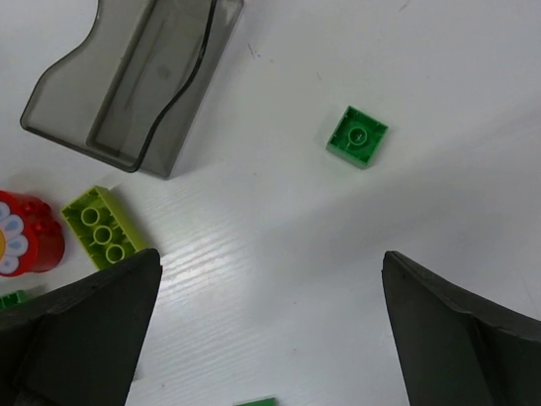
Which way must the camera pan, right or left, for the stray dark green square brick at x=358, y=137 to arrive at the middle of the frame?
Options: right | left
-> right
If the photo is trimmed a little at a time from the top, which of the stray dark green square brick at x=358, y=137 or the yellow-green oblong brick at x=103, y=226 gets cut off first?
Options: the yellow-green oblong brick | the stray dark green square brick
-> the stray dark green square brick
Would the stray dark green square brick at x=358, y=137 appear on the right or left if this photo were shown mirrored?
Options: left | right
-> left
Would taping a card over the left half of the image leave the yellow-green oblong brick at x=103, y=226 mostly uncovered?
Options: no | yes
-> no
